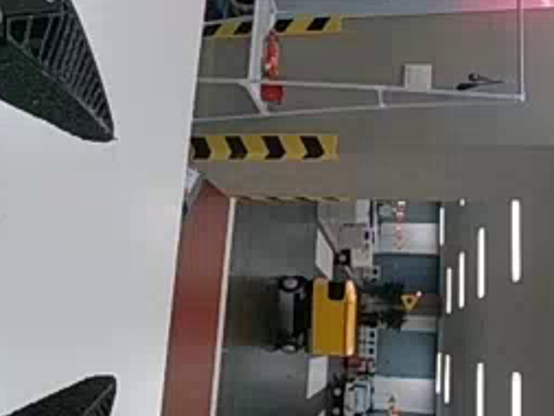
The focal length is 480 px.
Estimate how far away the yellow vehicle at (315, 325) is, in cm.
465.1
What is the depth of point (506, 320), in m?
6.71
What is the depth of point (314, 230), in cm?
669.4
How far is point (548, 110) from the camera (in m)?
2.07
